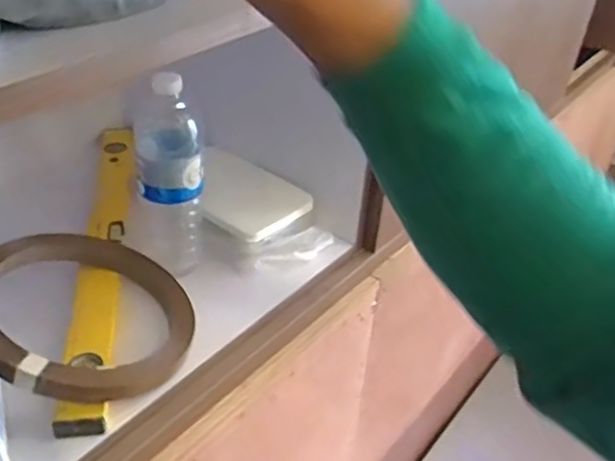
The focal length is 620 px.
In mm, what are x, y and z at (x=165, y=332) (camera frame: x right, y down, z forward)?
(-159, 114, 682)

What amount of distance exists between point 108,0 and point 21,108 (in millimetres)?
558

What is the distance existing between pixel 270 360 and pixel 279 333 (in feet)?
0.11

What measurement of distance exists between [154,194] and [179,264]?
96 millimetres

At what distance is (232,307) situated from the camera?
2.366 feet

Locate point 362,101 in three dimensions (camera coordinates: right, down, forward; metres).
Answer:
(0.023, -0.055, 0.268)

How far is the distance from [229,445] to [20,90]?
610 mm

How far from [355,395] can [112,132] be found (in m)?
0.57

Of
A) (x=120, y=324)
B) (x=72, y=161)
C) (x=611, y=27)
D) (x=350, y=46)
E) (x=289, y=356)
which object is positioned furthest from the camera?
(x=611, y=27)

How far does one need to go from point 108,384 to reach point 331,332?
331 mm

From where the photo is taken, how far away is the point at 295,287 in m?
0.76

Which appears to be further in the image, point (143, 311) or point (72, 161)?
point (72, 161)

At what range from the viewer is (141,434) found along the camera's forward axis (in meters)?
0.60

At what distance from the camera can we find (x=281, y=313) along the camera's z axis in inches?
29.33

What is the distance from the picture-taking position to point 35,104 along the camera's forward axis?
92.5 cm

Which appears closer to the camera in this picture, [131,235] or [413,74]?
[413,74]

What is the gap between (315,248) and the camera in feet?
2.63

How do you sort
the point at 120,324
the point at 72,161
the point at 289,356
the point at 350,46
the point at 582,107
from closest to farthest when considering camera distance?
the point at 350,46, the point at 120,324, the point at 289,356, the point at 72,161, the point at 582,107

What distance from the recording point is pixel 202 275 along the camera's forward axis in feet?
2.44

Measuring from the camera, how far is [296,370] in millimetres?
774

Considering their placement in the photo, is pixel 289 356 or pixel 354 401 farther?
pixel 354 401

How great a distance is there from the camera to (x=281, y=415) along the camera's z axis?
79.2cm

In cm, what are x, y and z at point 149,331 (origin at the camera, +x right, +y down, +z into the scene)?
(-17.6, 11.2, 67.9)
